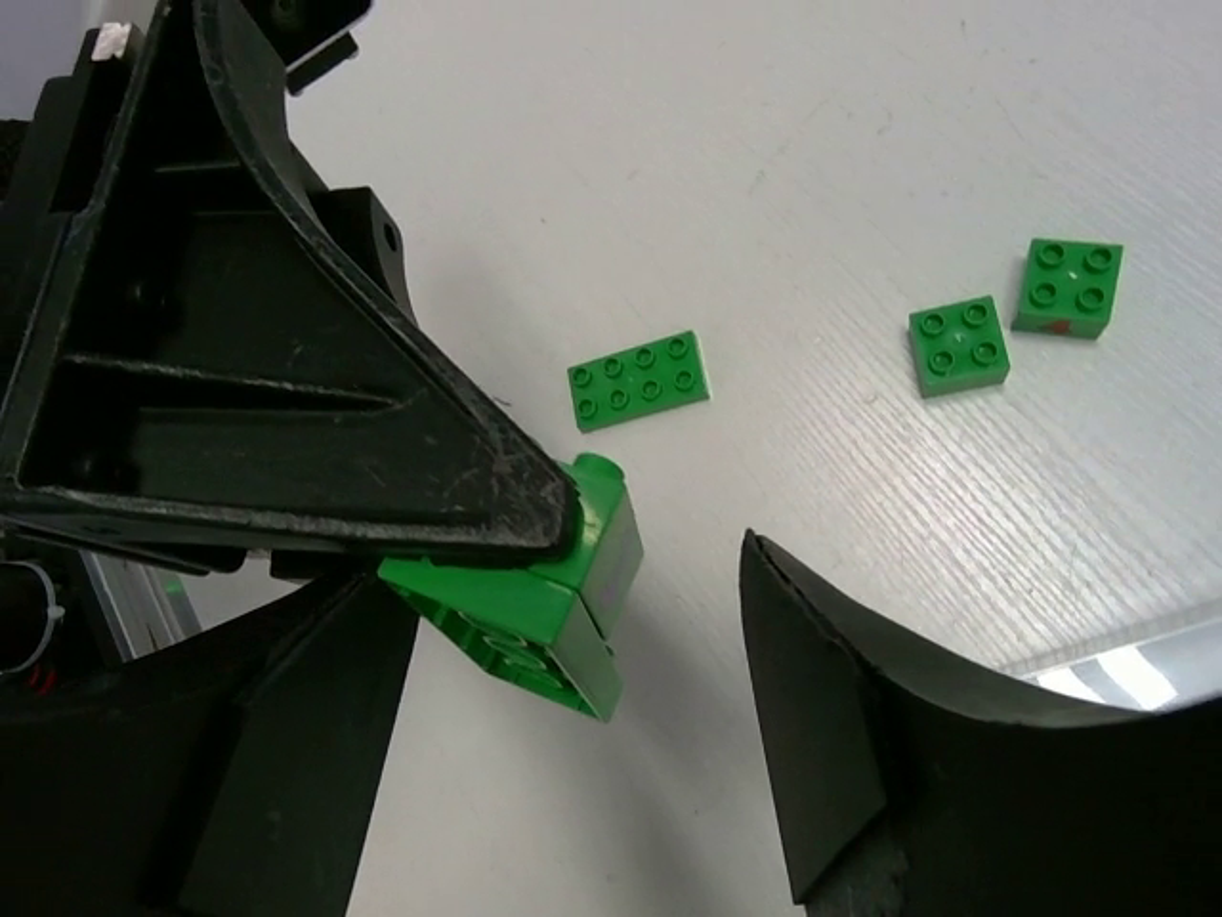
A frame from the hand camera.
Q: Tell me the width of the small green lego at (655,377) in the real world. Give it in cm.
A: It's about 3.3 cm across.
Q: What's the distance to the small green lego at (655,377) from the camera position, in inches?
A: Roughly 13.6 in.
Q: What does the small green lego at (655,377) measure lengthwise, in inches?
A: Roughly 2.5 in at its longest.
